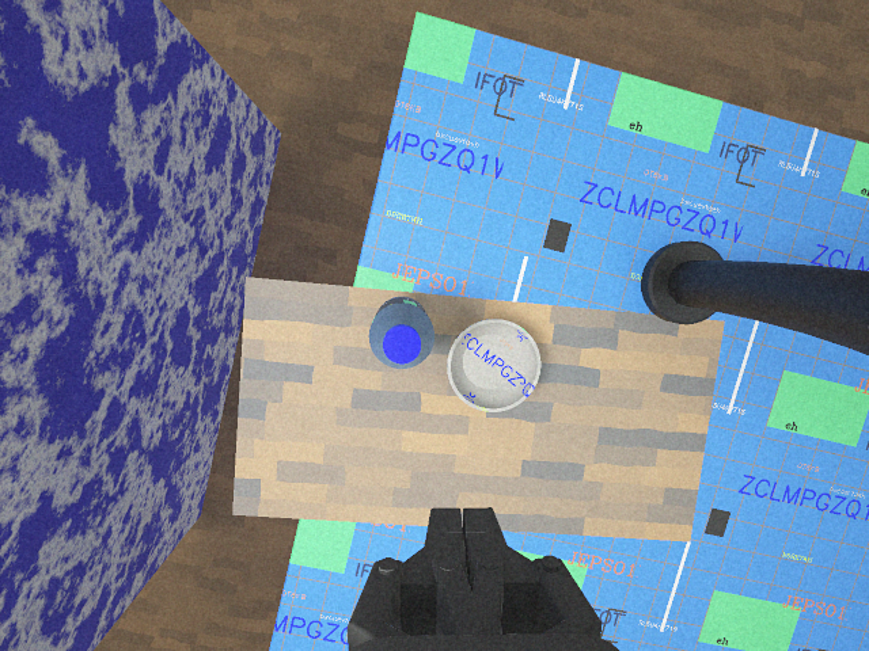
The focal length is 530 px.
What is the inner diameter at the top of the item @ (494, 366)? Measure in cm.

9.2

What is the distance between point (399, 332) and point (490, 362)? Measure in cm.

19.2

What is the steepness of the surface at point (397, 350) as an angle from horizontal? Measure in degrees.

0

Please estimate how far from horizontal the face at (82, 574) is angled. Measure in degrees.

90

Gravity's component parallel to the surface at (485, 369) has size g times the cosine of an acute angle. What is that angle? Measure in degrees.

90

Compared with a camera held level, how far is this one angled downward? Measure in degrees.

82

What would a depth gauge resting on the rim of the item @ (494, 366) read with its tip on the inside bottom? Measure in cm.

2.4

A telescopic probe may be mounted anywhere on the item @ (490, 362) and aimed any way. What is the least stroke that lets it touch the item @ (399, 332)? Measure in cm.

2.8

